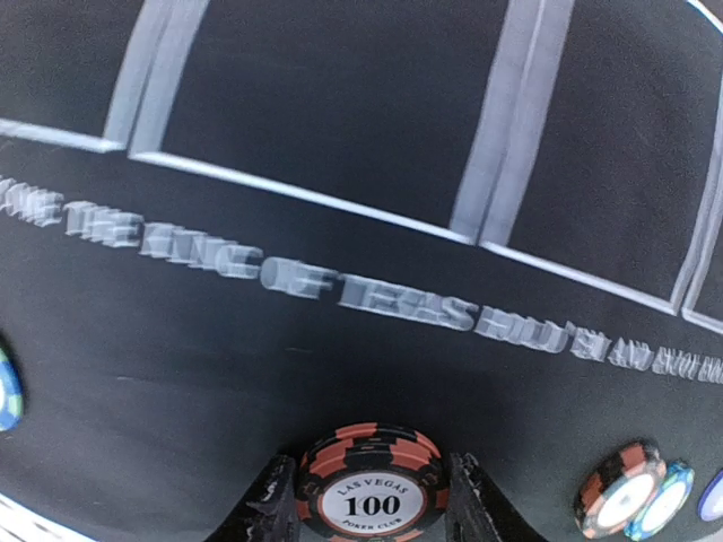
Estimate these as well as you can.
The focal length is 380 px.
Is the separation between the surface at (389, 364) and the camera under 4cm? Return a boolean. false
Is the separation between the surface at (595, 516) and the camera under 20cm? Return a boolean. true
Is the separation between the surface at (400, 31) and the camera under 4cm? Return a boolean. false
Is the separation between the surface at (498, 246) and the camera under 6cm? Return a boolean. false
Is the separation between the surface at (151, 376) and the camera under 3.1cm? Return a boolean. false
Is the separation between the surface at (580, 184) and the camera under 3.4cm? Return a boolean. false
